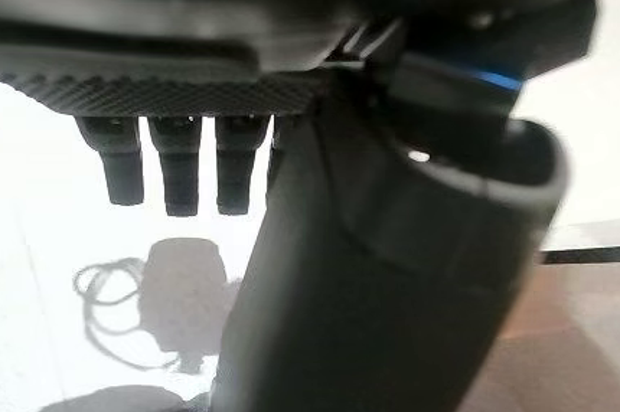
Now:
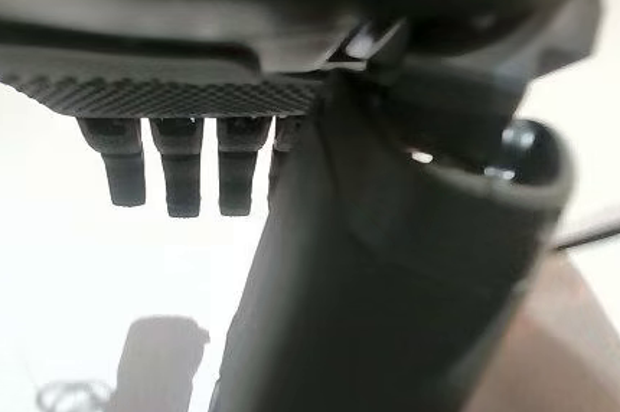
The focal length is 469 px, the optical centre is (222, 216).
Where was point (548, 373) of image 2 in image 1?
[570, 377]
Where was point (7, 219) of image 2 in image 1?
[34, 113]
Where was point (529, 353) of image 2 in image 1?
[556, 353]
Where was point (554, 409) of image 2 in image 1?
out of view
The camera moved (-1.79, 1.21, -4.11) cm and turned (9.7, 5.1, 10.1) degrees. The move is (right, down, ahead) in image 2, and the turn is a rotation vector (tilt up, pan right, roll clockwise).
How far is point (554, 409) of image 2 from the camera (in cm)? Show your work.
Match in image 1: out of view, so can't triangulate
Estimated depth ≈ 56.9 cm
